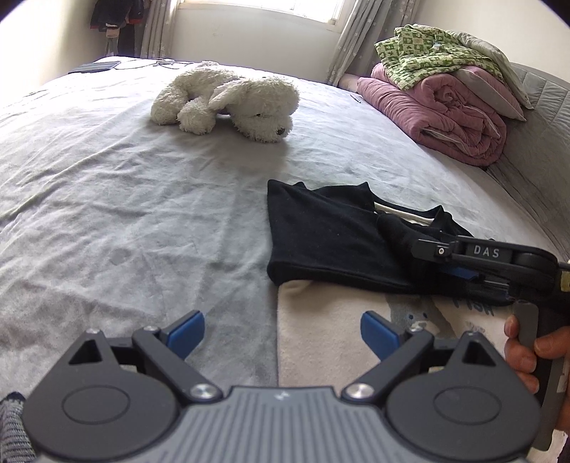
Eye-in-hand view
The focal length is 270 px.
Comparing pixel (179,125) with pixel (136,187), the object at greater depth is pixel (179,125).
From where the picture was taken, pixel (69,139) is about 0.313 m away.
The estimated depth of pixel (434,357) from the camera is 0.081 m.
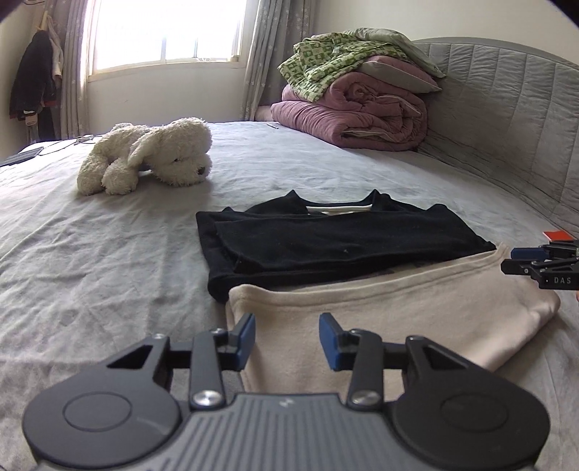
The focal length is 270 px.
Comparing pixel (139,113) with pixel (245,134), the object at greater depth is pixel (139,113).
From where the picture was taken, pixel (148,99) is about 1.809 m away.
The estimated depth of pixel (101,230) from the camera is 0.284 m.
